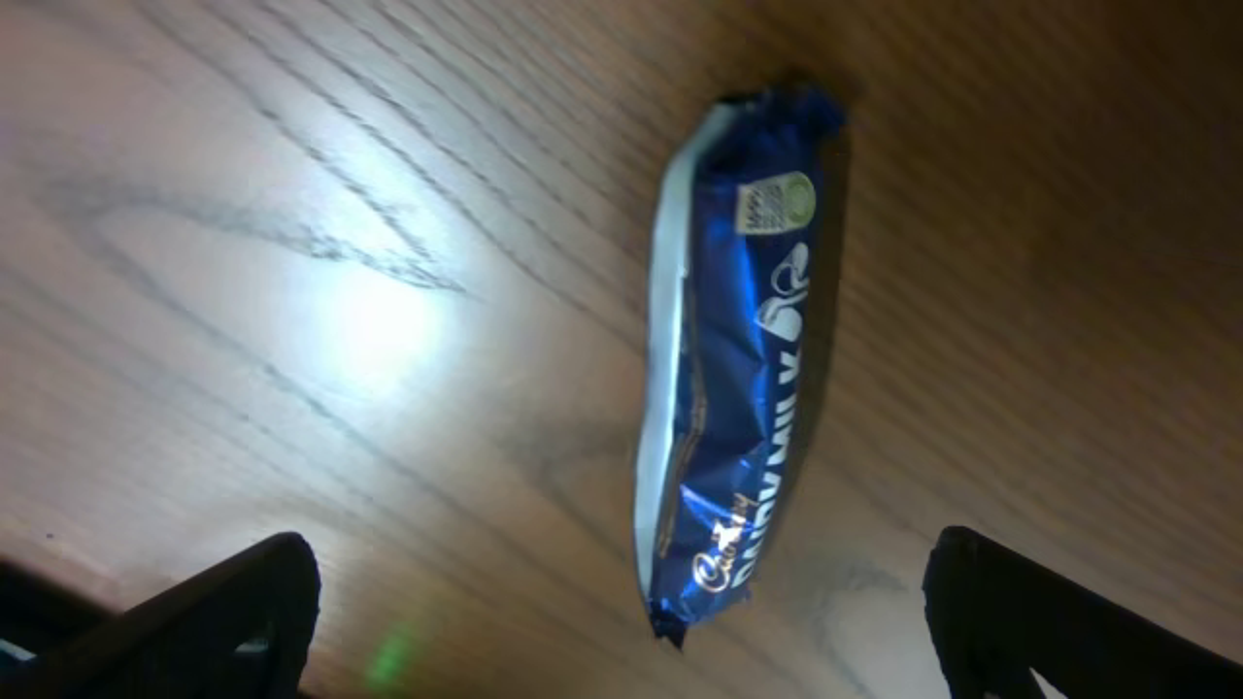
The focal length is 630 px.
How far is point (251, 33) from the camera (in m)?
0.140
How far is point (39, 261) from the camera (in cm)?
17.1
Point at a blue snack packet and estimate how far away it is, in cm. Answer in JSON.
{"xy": [740, 212], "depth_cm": 12.0}
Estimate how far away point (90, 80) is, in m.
0.147
